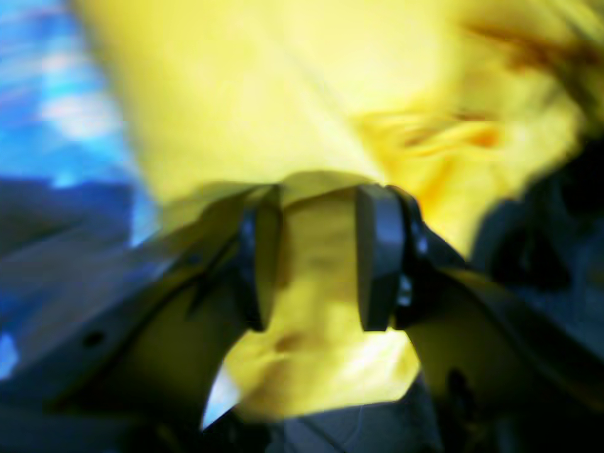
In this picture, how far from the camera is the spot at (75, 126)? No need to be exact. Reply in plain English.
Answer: Around 12 cm.
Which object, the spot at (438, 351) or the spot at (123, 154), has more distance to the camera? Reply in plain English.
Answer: I think the spot at (123, 154).
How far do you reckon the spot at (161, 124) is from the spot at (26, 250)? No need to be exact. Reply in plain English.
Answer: About 6 cm, straight-line.
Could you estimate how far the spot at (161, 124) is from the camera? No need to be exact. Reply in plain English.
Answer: The depth is 12 cm.
